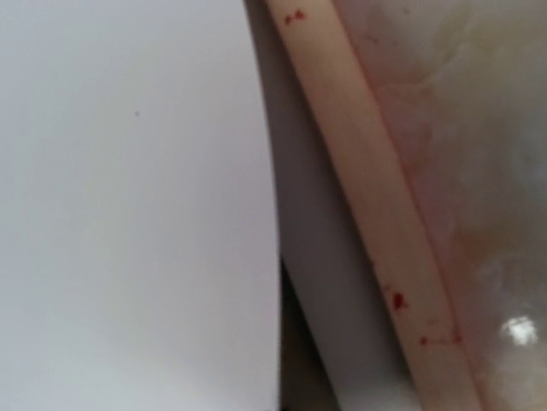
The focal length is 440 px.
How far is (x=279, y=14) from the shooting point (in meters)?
0.110

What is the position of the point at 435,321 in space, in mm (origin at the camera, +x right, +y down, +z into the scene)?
(42, 29, 103)

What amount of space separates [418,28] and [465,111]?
26 millimetres

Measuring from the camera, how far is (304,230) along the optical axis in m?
0.123

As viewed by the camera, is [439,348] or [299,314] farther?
[299,314]

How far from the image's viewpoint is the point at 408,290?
0.105 meters

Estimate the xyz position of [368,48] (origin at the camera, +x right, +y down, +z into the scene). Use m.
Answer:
(0.028, -0.044, 0.116)

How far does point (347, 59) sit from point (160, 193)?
0.237 ft

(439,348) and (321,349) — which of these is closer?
(439,348)

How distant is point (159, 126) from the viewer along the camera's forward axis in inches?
5.46

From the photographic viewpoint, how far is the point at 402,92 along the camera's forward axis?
115 mm

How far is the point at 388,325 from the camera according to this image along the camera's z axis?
0.117 meters

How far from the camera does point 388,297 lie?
10.7cm

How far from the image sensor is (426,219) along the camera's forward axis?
0.118m

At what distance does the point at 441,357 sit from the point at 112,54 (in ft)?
0.457
